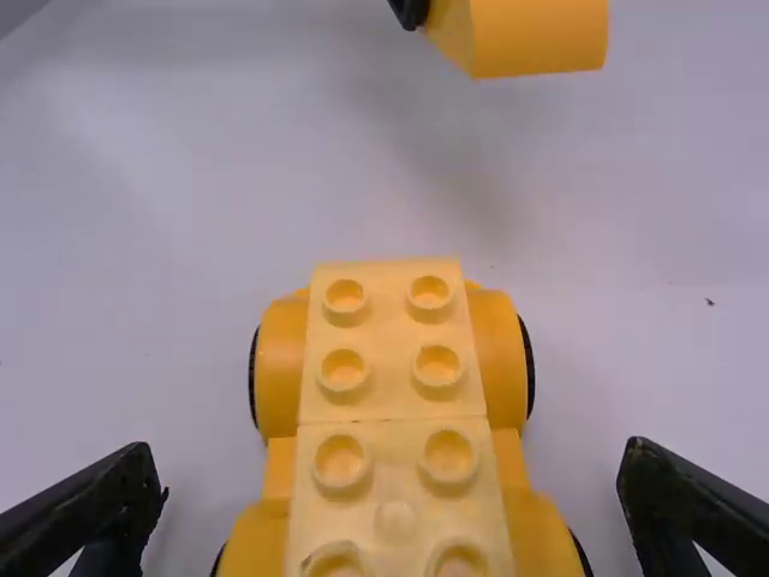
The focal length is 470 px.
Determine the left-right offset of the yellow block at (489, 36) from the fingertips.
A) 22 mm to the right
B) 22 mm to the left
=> A)
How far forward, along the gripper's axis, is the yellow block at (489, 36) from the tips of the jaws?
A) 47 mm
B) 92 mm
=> A)
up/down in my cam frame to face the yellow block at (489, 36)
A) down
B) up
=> B)
